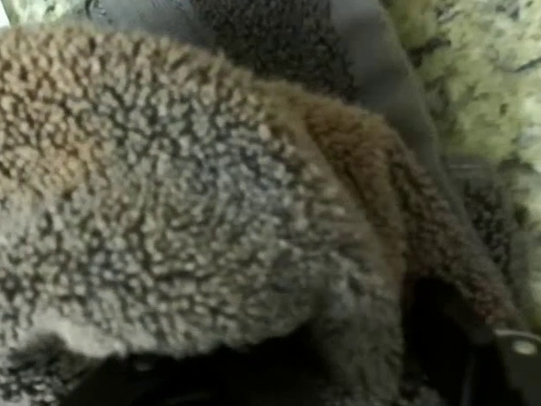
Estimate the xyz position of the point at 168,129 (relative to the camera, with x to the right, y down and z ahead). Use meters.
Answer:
(-0.019, -0.013, 0.116)

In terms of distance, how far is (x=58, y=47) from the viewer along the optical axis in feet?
0.40

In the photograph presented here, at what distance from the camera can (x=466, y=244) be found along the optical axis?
156 millimetres

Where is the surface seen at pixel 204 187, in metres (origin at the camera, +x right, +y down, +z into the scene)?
(-0.012, -0.003, 0.116)

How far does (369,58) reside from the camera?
0.18 m

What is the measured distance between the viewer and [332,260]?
117mm

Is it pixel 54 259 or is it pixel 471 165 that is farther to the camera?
pixel 471 165

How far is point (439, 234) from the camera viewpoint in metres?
0.15

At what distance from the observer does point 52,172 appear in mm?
117

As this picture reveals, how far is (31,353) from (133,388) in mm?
23

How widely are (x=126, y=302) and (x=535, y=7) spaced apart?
131 mm

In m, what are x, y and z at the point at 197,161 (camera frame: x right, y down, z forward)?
(-0.013, -0.007, 0.116)

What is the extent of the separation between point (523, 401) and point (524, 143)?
0.09 metres

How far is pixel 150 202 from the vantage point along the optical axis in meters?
0.12

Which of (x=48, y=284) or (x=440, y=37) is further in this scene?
(x=440, y=37)

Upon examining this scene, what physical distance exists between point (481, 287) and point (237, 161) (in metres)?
0.07

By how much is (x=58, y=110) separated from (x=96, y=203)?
0.064 feet

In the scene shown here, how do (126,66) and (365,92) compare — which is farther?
(365,92)

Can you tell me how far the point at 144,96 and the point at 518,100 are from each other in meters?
0.10

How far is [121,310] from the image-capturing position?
0.366ft

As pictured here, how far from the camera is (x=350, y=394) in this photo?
129 millimetres
